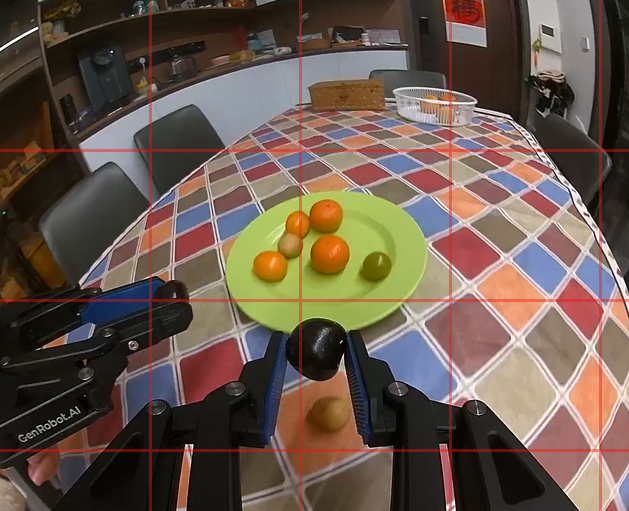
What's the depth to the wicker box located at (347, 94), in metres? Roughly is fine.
0.77 meters.

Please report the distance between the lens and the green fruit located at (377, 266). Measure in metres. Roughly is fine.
0.25 meters.

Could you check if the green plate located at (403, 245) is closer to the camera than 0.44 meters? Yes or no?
Yes.

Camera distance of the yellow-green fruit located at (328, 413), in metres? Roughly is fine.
0.16 meters.

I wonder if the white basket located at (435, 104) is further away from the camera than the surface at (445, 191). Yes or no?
Yes.

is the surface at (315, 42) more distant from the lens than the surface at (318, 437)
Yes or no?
Yes.

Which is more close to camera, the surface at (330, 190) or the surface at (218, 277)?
The surface at (218, 277).

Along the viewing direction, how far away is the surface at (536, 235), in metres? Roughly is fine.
0.28 meters.

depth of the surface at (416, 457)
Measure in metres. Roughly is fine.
0.05 meters.

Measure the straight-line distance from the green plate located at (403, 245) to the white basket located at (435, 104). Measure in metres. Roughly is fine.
0.54 meters.

